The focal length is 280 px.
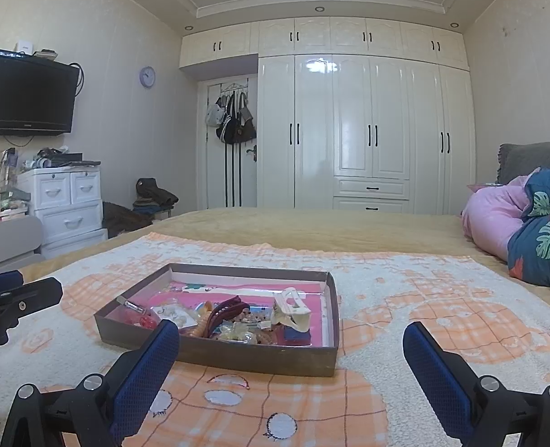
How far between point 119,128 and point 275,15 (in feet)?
6.785

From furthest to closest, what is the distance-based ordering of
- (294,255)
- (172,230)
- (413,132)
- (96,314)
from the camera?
1. (413,132)
2. (172,230)
3. (294,255)
4. (96,314)

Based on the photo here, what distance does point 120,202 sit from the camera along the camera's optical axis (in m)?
2.236

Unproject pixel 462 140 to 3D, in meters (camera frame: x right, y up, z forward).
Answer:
(1.966, 0.933, 2.371)

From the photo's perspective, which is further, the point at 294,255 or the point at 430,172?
the point at 430,172

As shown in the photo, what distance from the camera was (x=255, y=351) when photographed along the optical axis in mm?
255

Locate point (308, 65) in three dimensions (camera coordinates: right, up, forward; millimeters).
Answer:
(331, 1701, 2621)

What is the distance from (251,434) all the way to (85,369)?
7.89 inches

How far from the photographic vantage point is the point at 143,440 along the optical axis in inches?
5.88

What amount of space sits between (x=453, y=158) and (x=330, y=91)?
4.849 ft

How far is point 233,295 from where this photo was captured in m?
0.452

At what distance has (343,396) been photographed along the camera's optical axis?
0.703 ft

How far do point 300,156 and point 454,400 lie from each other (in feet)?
9.339

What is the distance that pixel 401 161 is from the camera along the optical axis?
257.3 centimetres

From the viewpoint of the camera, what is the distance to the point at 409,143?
99.44 inches

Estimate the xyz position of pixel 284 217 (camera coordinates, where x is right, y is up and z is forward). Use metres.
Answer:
(0.051, 0.033, 1.437)

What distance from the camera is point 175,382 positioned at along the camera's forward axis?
0.232m

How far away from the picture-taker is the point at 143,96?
93.09 inches

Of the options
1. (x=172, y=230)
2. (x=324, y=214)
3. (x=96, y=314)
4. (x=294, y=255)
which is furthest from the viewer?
(x=324, y=214)

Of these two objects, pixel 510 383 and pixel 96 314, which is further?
pixel 96 314

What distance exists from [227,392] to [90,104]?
2358mm

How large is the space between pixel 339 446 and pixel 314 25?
3.394m

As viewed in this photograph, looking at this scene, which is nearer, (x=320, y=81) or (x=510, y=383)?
(x=510, y=383)
